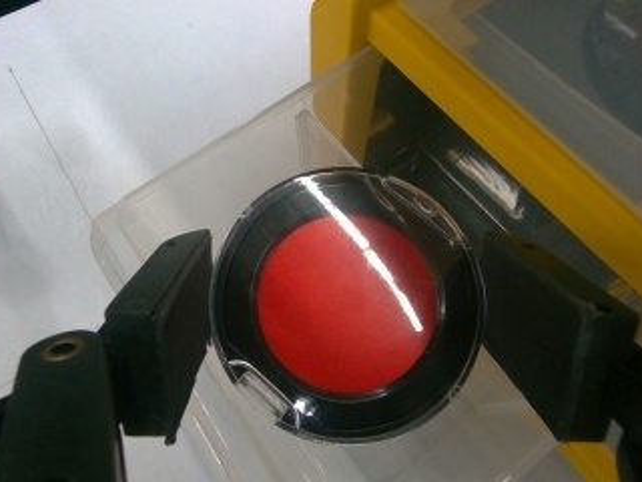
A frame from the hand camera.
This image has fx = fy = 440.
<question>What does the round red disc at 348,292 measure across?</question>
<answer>3 cm</answer>
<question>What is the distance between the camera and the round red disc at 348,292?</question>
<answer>8 cm</answer>
